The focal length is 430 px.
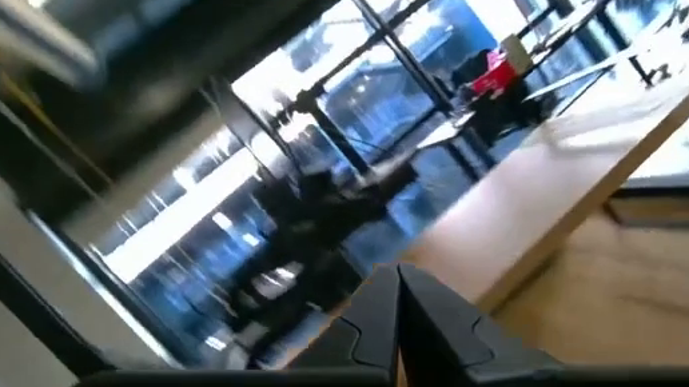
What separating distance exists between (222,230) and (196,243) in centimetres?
22.5

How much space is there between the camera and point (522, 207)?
0.312 meters

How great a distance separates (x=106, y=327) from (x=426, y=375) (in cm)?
372.6

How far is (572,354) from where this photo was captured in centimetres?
36.0

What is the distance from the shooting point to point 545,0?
12.536 ft

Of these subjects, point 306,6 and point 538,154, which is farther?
point 306,6

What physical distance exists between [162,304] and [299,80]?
214.4 cm

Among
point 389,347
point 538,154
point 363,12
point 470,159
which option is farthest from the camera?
point 363,12

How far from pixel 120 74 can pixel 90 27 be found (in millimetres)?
371

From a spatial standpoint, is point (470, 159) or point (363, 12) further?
point (363, 12)

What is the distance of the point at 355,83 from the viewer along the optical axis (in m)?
3.770

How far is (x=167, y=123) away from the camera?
135.61 inches

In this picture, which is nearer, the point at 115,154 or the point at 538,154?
the point at 538,154

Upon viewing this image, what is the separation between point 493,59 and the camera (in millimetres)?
2795

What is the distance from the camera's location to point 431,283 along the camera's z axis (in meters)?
0.088

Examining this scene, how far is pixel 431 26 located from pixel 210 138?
2.138 meters

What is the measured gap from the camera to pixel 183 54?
11.305 feet

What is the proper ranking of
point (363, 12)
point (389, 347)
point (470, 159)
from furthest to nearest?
point (363, 12)
point (470, 159)
point (389, 347)

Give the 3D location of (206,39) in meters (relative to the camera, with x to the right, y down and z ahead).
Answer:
(-1.090, -1.217, 3.472)

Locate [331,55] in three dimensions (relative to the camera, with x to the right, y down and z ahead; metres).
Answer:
(-0.105, -1.184, 3.739)

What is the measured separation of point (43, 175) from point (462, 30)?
363.5cm

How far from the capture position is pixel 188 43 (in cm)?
344.7

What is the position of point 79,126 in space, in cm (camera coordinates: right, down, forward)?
(-202.2, -51.2, 335.5)
